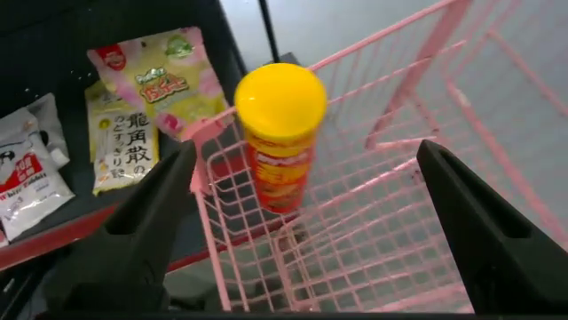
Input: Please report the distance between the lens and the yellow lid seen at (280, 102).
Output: approximately 20.8 centimetres
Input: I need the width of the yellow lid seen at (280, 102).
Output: approximately 6.5 centimetres
